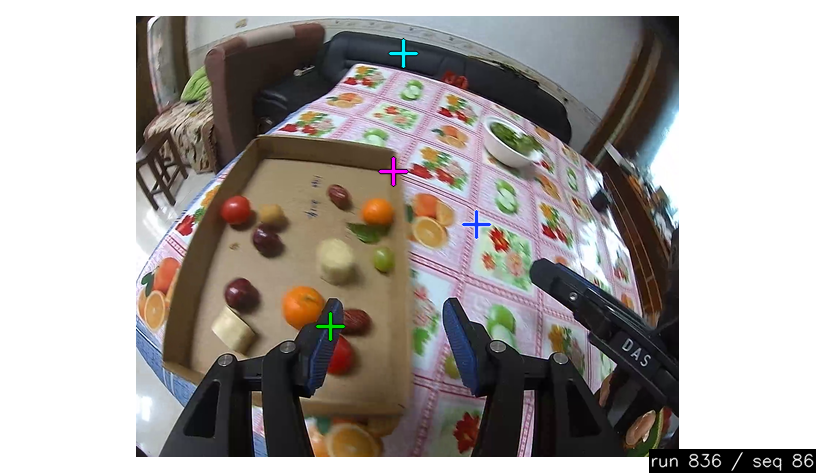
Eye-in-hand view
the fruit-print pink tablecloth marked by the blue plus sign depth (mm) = 305
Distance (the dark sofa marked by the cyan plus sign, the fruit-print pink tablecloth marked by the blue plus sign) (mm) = 1445
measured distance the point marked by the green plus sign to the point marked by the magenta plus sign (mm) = 237
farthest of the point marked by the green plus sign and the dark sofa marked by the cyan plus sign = dark sofa marked by the cyan plus sign
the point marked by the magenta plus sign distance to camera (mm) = 291
